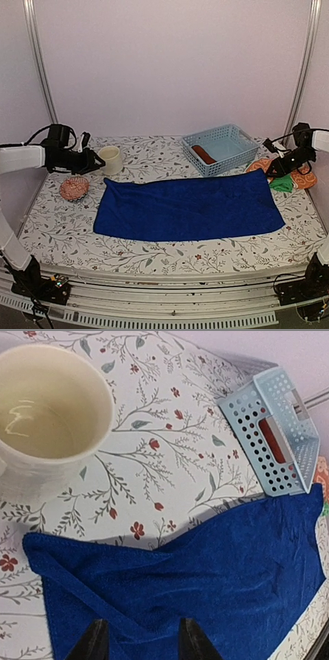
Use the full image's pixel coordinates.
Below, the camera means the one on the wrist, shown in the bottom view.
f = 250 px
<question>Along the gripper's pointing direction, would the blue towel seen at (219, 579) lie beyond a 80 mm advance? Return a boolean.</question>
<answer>true</answer>
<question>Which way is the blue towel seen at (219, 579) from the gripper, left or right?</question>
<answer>right</answer>
